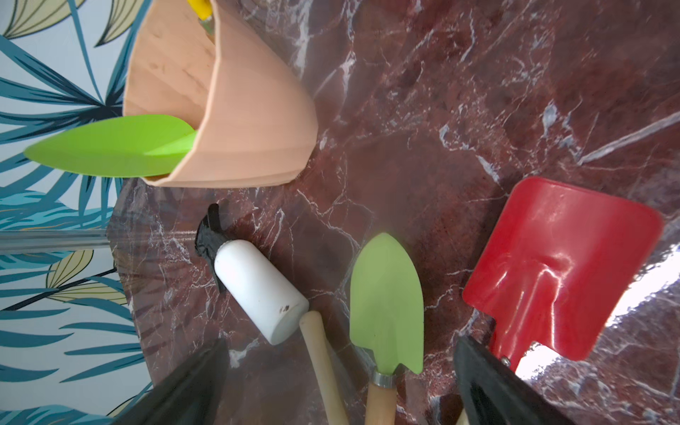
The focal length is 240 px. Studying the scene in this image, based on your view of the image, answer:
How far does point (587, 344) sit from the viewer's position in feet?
0.450

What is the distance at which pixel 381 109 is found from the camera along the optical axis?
0.215m

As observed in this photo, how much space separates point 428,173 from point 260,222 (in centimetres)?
19.8

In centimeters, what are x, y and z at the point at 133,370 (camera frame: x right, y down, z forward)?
(-40.3, 29.1, 46.4)

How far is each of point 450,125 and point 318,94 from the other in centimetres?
13.8

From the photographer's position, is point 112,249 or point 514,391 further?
point 112,249

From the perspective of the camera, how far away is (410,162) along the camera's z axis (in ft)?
0.657

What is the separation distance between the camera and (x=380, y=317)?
0.206 metres

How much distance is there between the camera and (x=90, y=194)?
52.7 cm

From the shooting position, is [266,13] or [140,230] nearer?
[266,13]

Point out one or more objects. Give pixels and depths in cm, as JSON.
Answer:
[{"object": "red shovel", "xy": [563, 272], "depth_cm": 14.4}, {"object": "bare wooden handle", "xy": [321, 350], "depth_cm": 21.5}, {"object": "white spray bottle", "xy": [257, 290], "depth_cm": 22.8}]

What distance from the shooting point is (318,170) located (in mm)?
249

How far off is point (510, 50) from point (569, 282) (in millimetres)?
149

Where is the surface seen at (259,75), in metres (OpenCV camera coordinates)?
(-0.055, -0.087, 0.163)

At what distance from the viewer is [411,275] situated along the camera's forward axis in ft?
0.598

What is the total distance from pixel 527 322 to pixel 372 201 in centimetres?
13.4

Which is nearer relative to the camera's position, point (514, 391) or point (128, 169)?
point (514, 391)

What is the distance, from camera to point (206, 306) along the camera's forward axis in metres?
0.341
